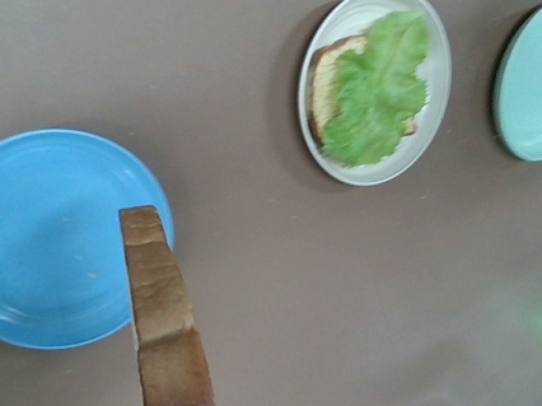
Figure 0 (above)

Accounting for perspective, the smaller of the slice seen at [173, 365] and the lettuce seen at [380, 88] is the slice.
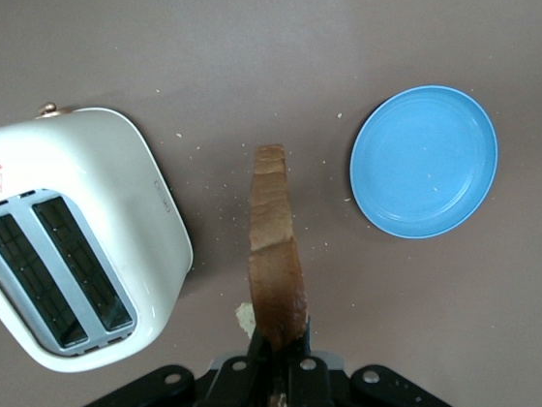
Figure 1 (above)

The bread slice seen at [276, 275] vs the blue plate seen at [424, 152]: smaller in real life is the bread slice.
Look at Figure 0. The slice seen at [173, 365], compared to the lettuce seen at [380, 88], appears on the left side in the image.
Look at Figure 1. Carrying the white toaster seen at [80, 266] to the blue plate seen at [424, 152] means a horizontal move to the right in the frame.
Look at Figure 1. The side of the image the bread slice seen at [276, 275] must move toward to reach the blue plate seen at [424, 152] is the right.
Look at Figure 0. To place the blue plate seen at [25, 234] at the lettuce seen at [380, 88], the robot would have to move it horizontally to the right in the image.
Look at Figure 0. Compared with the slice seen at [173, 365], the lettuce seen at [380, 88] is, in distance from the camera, farther.
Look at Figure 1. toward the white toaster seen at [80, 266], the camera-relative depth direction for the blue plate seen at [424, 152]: closer
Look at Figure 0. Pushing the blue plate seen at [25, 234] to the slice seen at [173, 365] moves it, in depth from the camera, closer
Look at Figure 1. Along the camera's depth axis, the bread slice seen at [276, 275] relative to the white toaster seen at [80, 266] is closer.
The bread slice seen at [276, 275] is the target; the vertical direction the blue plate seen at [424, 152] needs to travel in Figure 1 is down.
